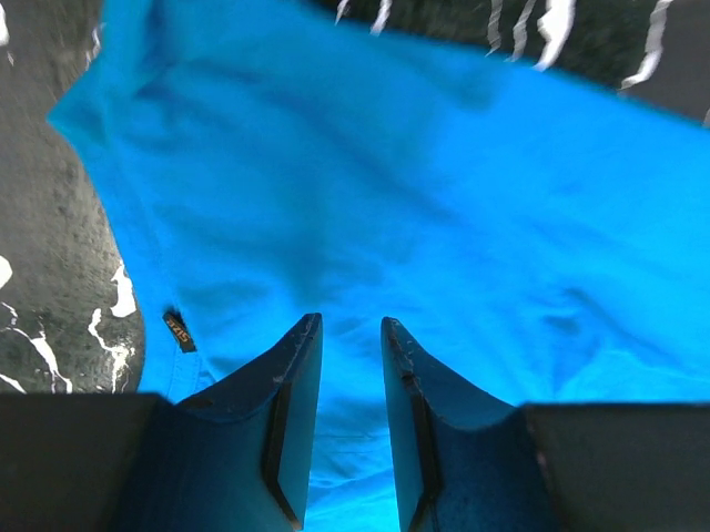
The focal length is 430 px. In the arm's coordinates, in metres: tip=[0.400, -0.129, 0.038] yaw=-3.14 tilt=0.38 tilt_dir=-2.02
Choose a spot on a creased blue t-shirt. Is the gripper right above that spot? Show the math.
Creased blue t-shirt: at (290, 165)
Going straight down, the gripper lands at: (343, 296)
Offset right in the picture ≈ -0.017 m
Offset up in the picture ≈ 0.051 m
Picture right, in the arm's axes = (cos(yaw), sin(yaw)) = (cos(-3.14), sin(-3.14)) = (-1.000, -0.002)
Picture up, in the arm's axes = (-sin(yaw), cos(yaw)) = (0.002, -1.000)
Move = offset right * picture right + offset up * picture up = -0.017 * (-1.000, -0.002) + 0.051 * (0.002, -1.000) = (0.017, -0.051) m
New position = tip + move = (0.400, -0.129) + (0.017, -0.051) = (0.417, -0.180) m
Length of the move = sqrt(0.017^2 + (-0.051)^2) = 0.054 m
Lined up (within 0.02 m)? 0.054 >= 0.02, so no
